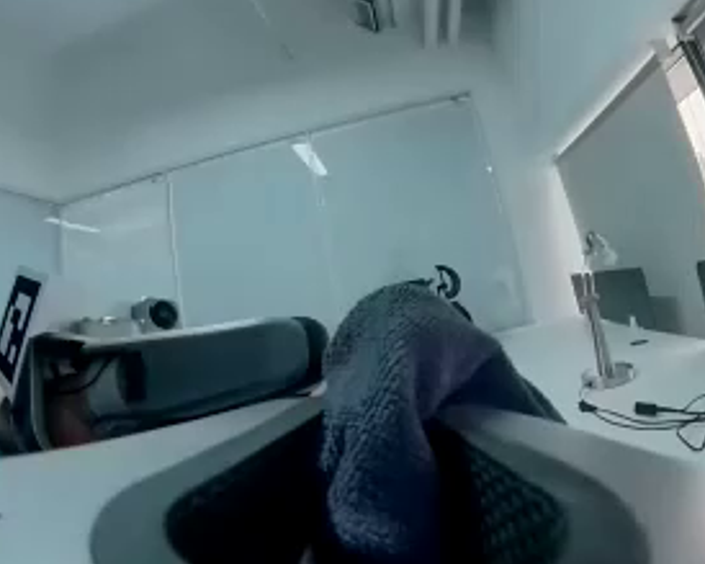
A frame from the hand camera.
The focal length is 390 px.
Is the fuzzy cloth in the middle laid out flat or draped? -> The cloth is draped and bunched up rather than laid out flat.
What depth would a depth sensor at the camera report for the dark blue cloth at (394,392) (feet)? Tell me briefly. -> Its depth is about 0.3 ft.
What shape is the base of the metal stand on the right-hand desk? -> Round and flat, like a disc
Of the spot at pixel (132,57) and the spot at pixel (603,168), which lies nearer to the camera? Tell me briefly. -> The spot at pixel (603,168), by the look of it.
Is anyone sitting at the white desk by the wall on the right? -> No, nobody is sitting there.
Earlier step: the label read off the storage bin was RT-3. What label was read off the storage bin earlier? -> The label read off the storage bin was RT-3.
